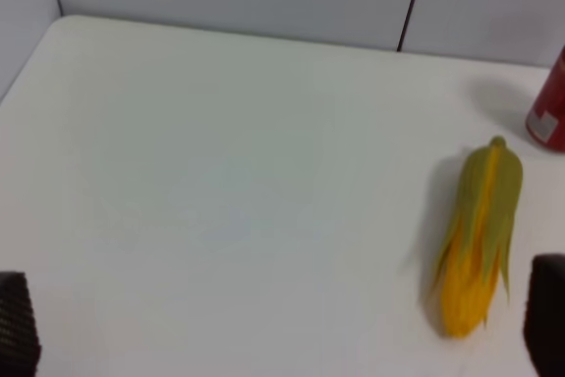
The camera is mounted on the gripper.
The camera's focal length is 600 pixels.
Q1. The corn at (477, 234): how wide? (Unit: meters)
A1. 0.045 m

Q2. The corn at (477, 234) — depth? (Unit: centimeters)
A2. 41.2 cm

